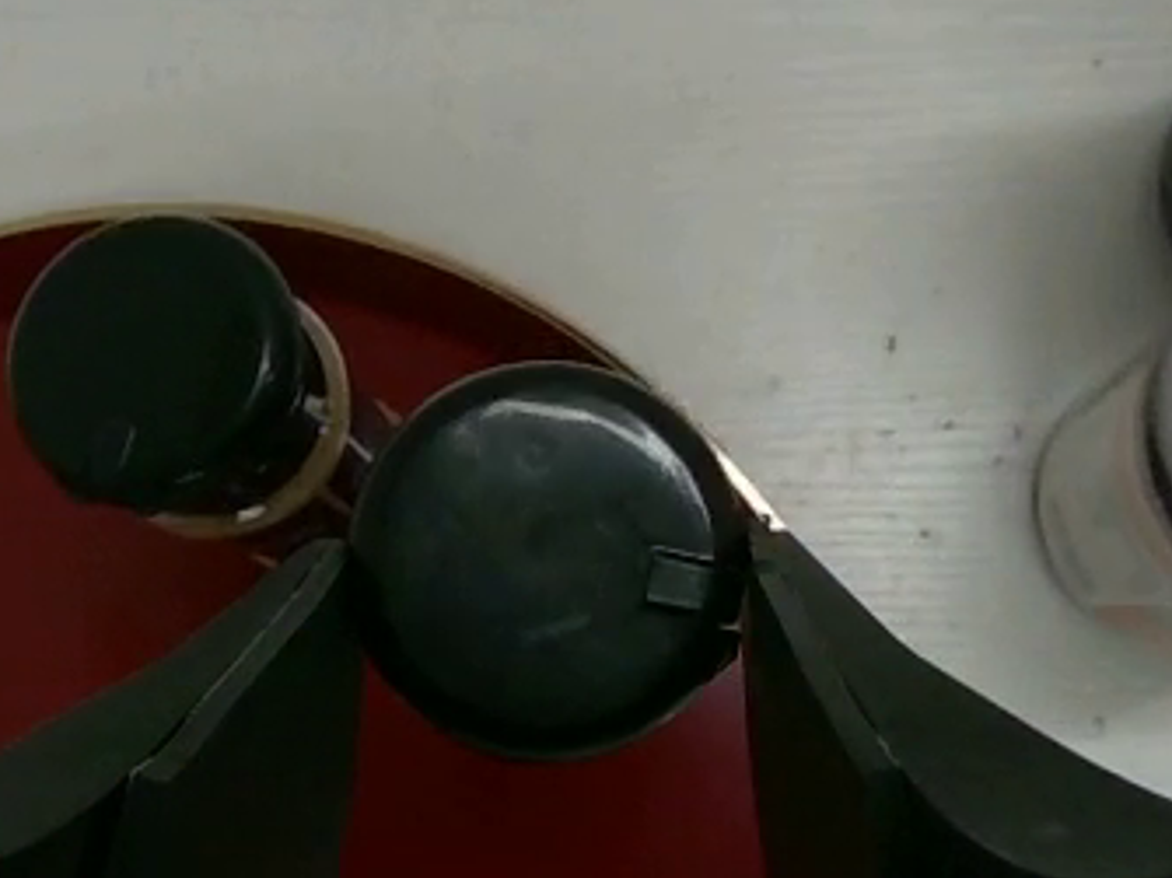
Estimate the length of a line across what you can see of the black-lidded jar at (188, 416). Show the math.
Real size ≈ 4.1 cm
Edge pixels: (154, 519), (248, 237)
Size in pixels = √((248 − 154)² + (519 − 237)²) = 297 px
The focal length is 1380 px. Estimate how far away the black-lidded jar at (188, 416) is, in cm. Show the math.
Depth = focal length × real size ÷ size in pixels = 1380 × 4.1 ÷ 297 = 19.1 cm
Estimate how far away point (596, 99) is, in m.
0.31
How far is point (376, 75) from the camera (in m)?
0.31
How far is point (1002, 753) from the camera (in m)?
0.09
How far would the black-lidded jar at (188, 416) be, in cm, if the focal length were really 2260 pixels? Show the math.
Depth = focal length × real size ÷ size in pixels = 2260 × 4.1 ÷ 297 = 31.2 cm
